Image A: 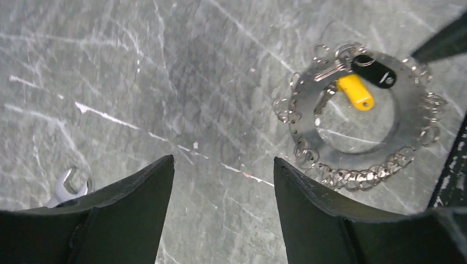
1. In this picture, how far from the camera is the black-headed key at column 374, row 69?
24.7cm
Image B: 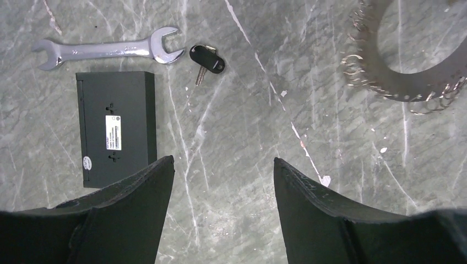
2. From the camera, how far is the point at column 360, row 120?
29.3cm
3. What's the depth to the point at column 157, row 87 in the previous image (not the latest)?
29.6cm
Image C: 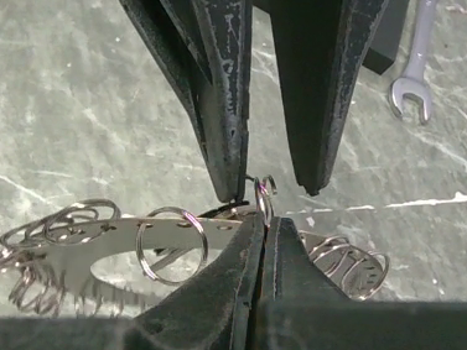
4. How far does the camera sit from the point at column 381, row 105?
49.3cm
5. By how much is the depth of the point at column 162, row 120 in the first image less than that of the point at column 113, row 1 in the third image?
15.0cm
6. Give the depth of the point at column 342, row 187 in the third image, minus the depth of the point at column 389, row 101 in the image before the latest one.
16.1cm
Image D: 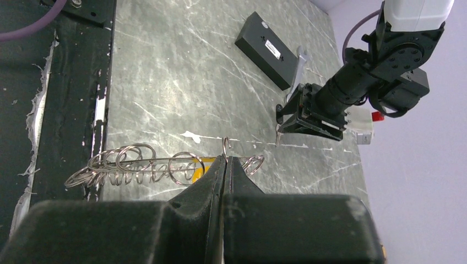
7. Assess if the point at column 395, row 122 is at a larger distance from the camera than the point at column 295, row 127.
yes
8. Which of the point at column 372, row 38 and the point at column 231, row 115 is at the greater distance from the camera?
the point at column 231, row 115
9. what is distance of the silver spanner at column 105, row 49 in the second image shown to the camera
32.4cm
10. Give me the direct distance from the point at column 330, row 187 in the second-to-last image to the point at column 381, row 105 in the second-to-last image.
10.7cm
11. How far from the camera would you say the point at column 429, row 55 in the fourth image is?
28.5cm
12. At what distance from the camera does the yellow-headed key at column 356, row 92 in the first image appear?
24.9cm
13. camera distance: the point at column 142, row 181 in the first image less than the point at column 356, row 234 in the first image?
no
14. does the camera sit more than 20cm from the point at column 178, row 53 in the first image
yes
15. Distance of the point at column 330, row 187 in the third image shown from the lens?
44.3cm
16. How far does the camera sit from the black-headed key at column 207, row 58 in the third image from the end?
30.3cm
